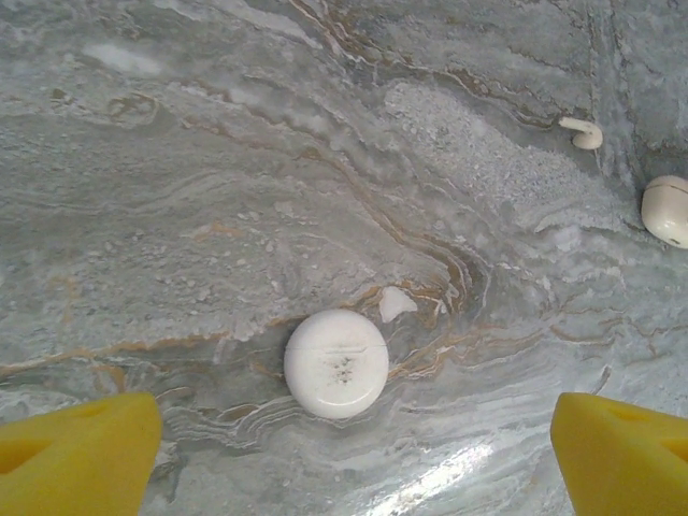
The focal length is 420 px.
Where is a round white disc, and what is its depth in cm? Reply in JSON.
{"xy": [335, 364], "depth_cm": 18.7}
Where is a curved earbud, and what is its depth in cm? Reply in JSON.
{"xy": [584, 131], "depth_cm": 27.9}
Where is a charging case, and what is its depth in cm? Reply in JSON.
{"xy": [667, 210], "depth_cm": 27.9}
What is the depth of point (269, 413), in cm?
19.4
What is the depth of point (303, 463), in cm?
19.5
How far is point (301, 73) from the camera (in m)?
0.230
